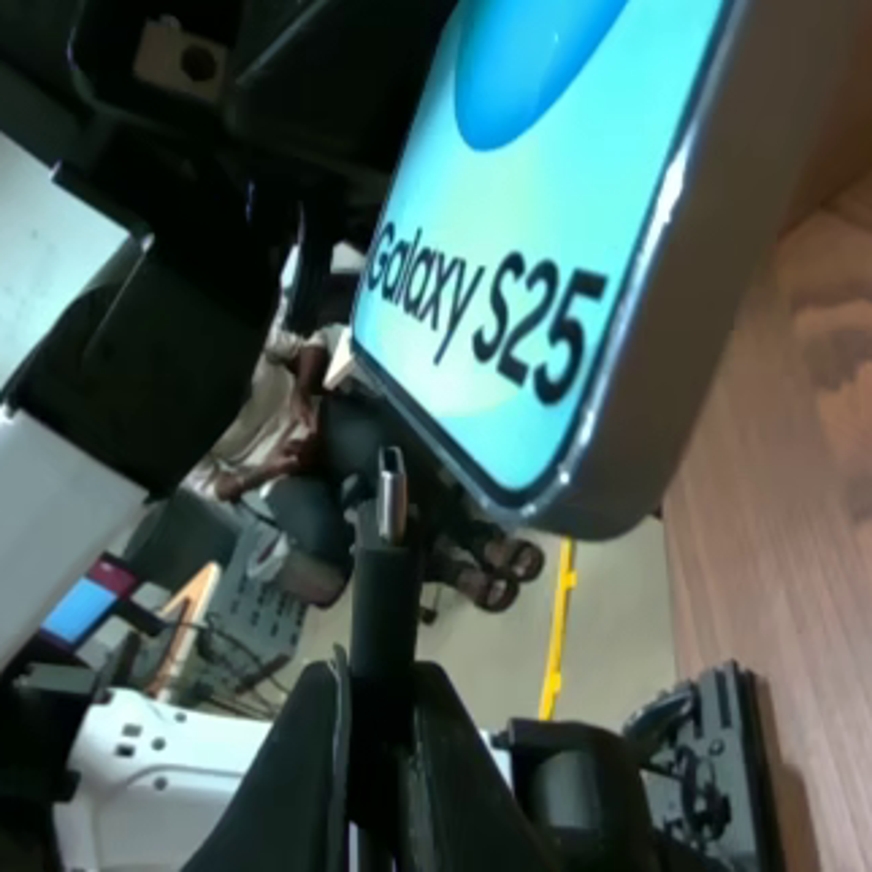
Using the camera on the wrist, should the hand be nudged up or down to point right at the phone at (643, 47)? up
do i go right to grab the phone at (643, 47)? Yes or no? yes
